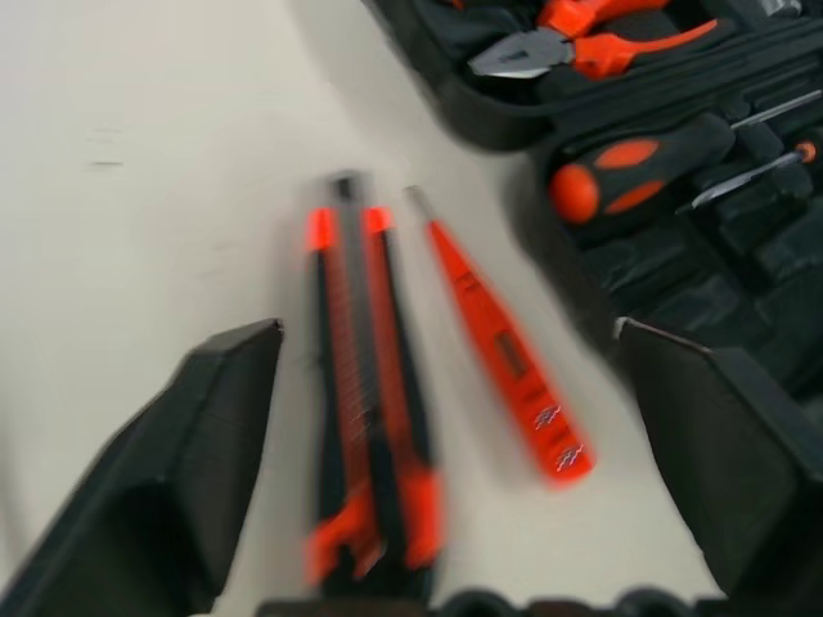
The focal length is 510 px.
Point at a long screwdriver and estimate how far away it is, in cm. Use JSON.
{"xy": [558, 449], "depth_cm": 16.0}
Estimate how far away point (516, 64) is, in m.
0.200
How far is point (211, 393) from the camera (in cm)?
7.0
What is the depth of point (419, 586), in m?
0.132
